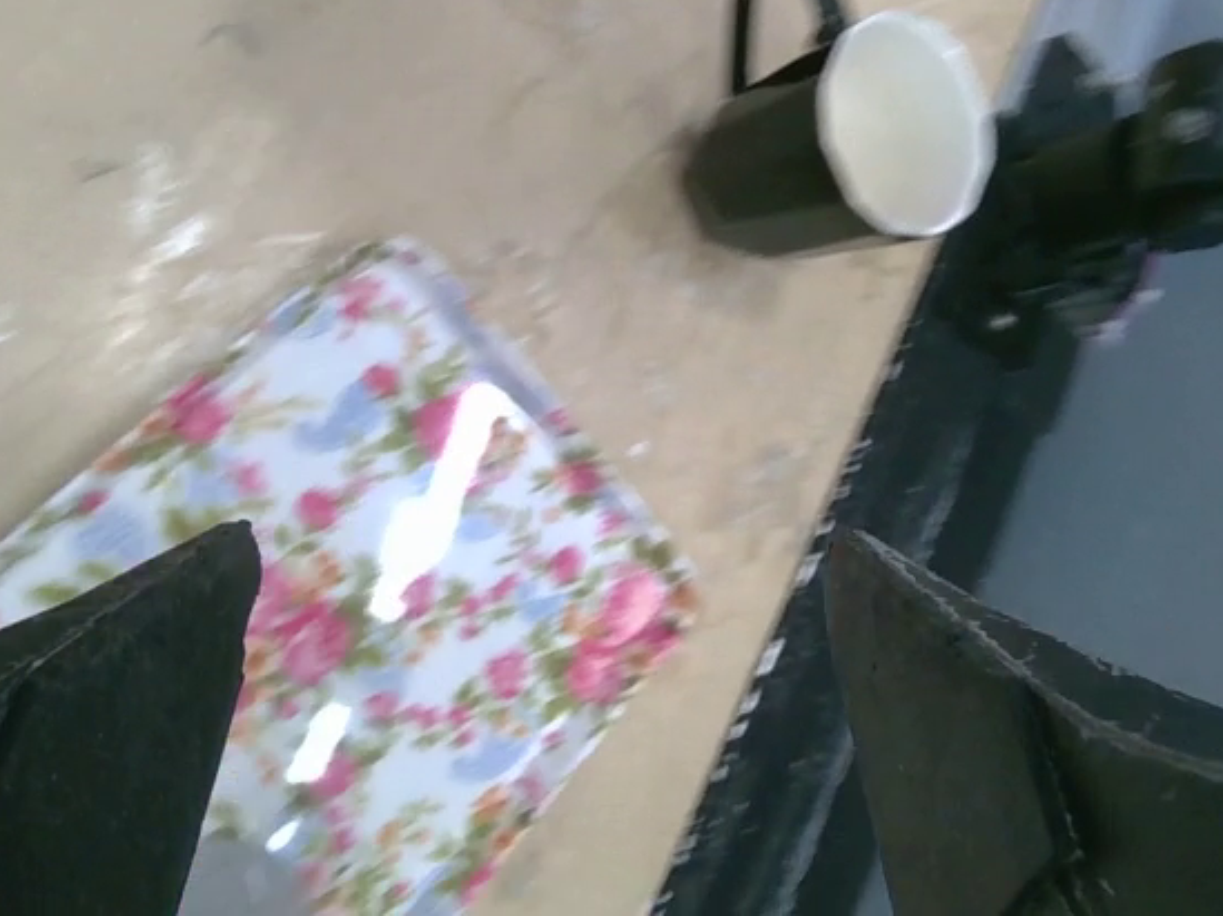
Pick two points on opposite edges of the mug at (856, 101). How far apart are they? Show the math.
Actual size ~ 9.0 cm
Opposite edges: (814, 250), (881, 14)
Size in the image = sqrt((881 - 814)**2 + (250 - 14)**2) = 245 px
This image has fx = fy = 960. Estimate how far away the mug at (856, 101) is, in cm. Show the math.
Depth = focal length * actual size / size in the image = 960 * 9.0 / 245 = 35.3 cm
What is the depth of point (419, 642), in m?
0.369
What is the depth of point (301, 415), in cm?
35.1
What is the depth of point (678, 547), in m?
0.431
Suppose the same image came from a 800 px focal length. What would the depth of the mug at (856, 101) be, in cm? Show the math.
Depth = focal length * actual size / size in the image = 800 * 9.0 / 245 = 29.4 cm
